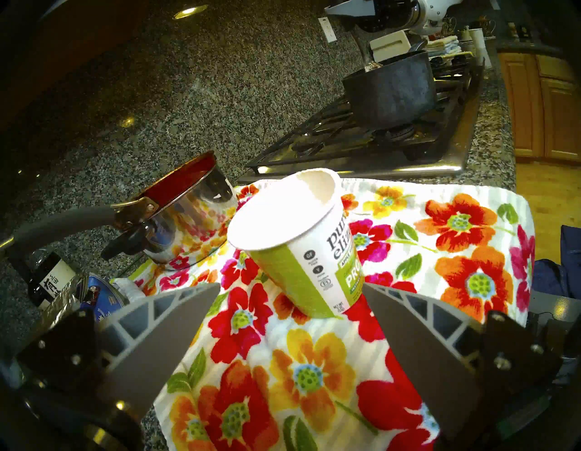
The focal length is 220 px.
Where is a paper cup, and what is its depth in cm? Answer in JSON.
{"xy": [293, 257], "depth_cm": 12.7}
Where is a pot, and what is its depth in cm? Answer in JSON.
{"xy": [388, 96], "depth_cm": 30.2}
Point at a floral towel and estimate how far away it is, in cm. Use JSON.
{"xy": [267, 376], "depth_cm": 15.1}
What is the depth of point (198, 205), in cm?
31.3
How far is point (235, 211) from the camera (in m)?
0.378
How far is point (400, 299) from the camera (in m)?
0.082
